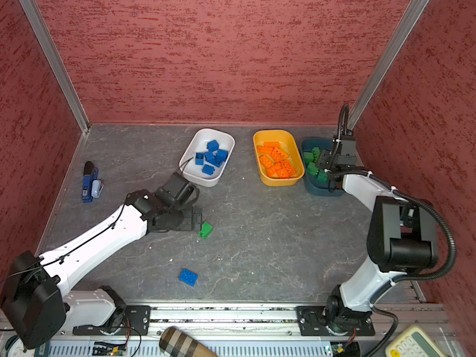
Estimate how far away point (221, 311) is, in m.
0.775
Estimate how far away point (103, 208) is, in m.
0.976
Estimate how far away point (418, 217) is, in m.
0.524
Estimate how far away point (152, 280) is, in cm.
82.7
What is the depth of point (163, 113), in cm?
122.6
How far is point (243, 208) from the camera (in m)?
0.983
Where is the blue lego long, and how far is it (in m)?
(213, 144), 1.142 m
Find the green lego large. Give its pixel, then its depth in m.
(205, 229), 0.904 m
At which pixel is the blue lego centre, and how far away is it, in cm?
(221, 155), 109.7 cm
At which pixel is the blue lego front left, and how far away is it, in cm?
(188, 276), 81.2 cm
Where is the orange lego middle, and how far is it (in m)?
(276, 172), 1.079 m
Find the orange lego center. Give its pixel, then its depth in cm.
(264, 159), 109.8 cm
